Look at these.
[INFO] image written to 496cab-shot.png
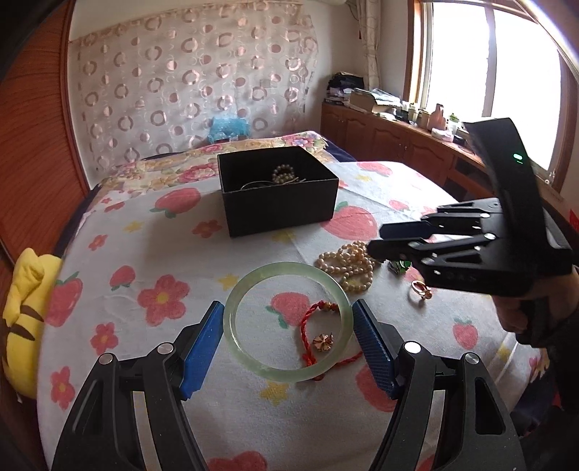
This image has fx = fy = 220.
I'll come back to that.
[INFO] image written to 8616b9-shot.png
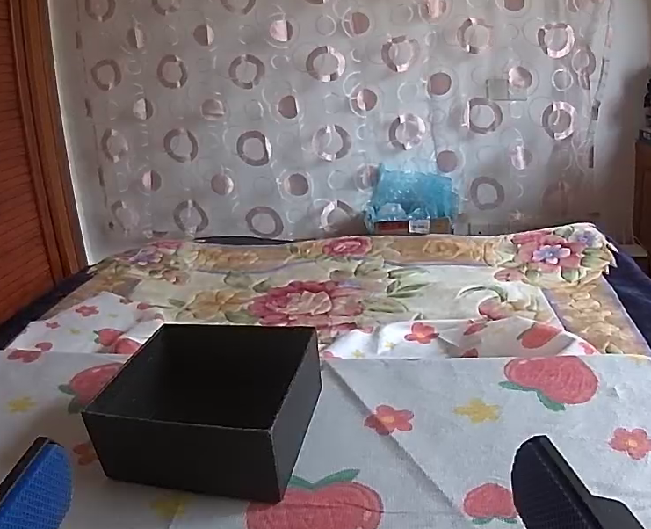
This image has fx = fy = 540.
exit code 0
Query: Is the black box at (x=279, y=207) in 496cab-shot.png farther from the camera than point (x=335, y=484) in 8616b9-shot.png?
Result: No.
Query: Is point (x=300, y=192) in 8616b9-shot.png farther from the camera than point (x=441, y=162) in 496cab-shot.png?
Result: Yes.
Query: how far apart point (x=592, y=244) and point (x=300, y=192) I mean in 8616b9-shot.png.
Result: 1.270 m.
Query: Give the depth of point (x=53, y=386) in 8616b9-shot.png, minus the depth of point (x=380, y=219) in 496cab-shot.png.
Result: 0.164 m.
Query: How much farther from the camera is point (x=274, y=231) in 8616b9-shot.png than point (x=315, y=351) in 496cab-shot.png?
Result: 2.180 m.
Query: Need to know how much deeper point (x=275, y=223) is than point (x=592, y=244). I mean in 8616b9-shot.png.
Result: 0.991 m.
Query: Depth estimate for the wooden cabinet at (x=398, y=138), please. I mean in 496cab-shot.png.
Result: 1.319 m.
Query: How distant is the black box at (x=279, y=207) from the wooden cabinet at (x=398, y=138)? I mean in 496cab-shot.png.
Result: 1.530 m.
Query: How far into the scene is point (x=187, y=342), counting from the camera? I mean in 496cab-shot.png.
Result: 0.074 m.
